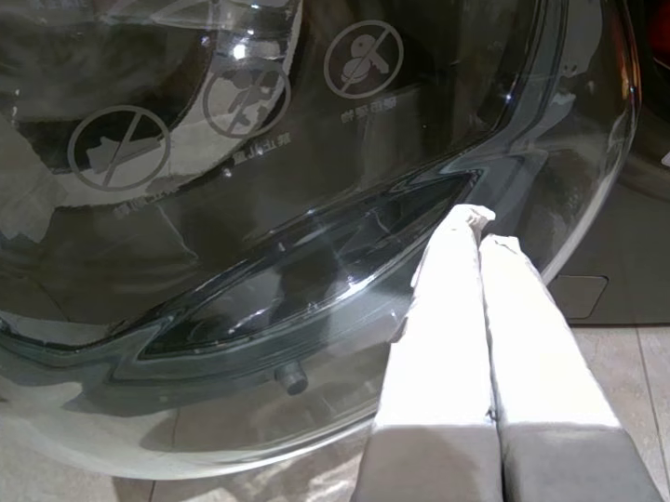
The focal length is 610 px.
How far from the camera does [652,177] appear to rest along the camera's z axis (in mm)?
626

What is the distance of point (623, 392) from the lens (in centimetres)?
80.7

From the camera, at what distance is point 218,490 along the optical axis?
79.1 centimetres

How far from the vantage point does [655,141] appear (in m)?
0.61
